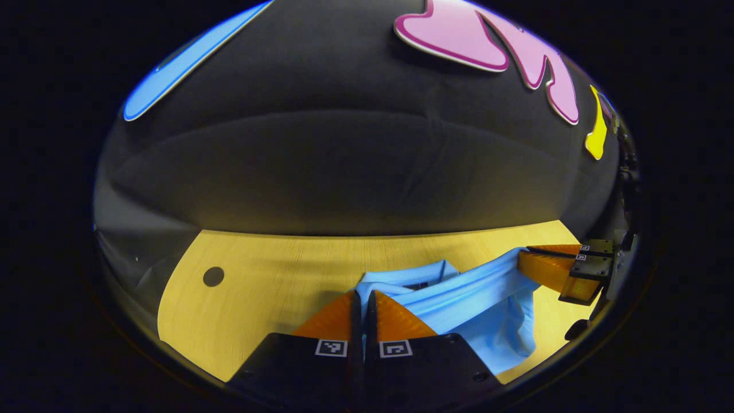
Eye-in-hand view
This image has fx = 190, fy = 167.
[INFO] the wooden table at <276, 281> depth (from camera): 255 mm
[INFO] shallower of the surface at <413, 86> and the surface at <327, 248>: the surface at <413, 86>
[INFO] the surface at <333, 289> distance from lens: 261 mm
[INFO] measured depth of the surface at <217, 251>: 281 mm
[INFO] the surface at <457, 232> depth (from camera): 361 mm
